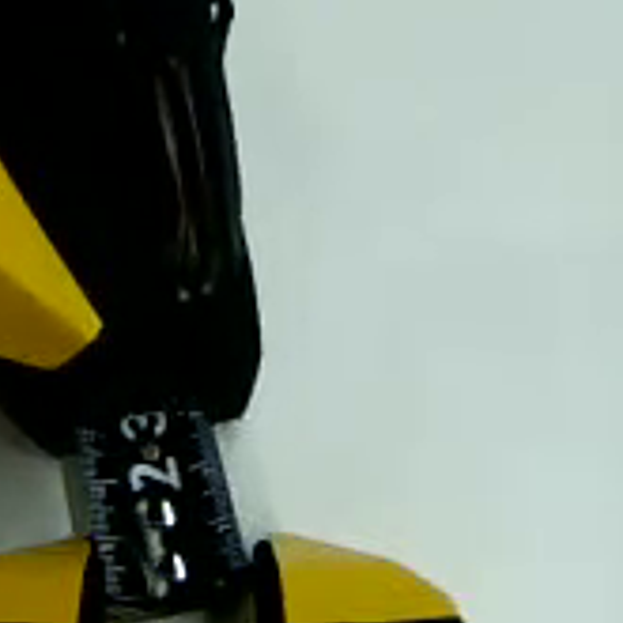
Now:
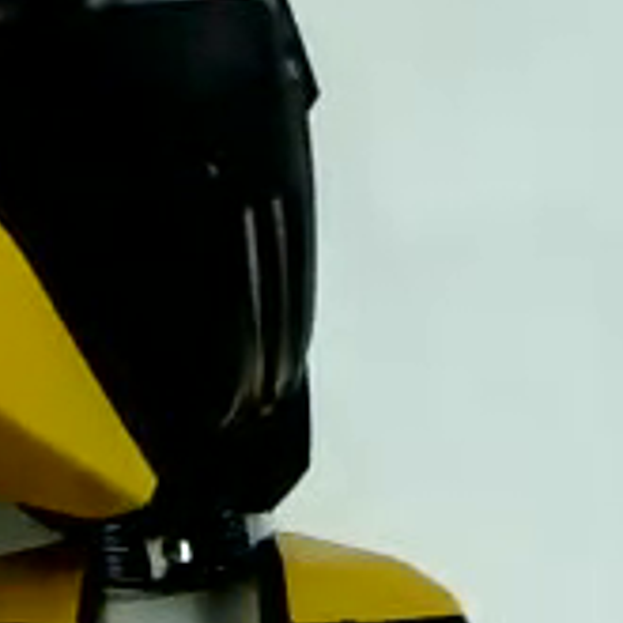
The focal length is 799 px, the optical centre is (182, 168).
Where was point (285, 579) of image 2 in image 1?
on the gripper
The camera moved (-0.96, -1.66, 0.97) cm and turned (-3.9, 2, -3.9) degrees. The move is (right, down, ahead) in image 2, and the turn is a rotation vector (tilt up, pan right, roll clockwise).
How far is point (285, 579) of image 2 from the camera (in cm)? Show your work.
Same point in image 1: it moves with the camera, so can't triangulate
Depth by eye ≈ 9.2 cm
